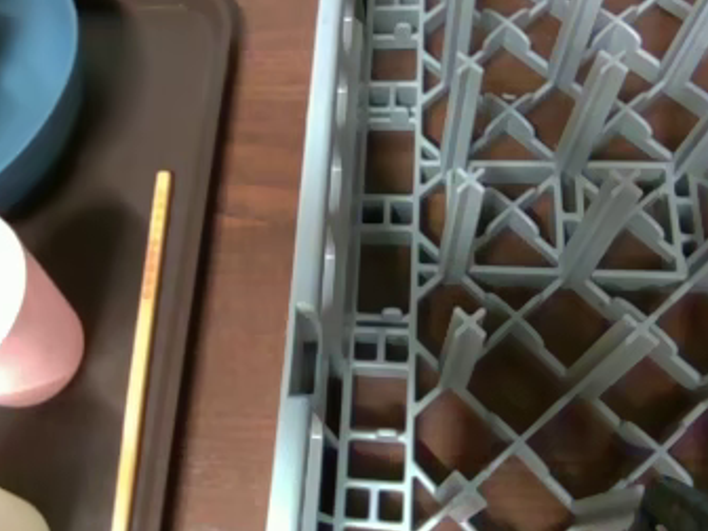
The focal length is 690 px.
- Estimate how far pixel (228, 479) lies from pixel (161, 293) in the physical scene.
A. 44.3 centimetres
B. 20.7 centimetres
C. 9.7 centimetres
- C.
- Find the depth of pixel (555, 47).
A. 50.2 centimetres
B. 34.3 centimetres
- B.
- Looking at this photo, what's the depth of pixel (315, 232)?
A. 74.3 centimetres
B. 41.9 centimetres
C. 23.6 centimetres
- C.
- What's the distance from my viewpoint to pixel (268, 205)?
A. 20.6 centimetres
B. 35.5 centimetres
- B.
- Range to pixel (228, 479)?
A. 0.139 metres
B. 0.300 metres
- B.
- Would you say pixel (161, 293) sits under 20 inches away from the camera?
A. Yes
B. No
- A.
